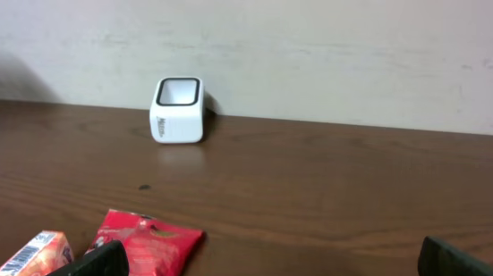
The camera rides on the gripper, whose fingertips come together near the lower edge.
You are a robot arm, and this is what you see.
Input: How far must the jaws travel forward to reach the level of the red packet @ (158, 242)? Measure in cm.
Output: around 14.2 cm
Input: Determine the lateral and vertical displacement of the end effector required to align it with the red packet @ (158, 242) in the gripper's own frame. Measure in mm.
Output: left: 104 mm, down: 112 mm
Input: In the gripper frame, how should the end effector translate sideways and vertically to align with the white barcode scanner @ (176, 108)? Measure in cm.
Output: left: 15.5 cm, down: 5.1 cm
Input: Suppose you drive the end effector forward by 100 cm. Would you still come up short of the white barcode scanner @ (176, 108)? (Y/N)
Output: N
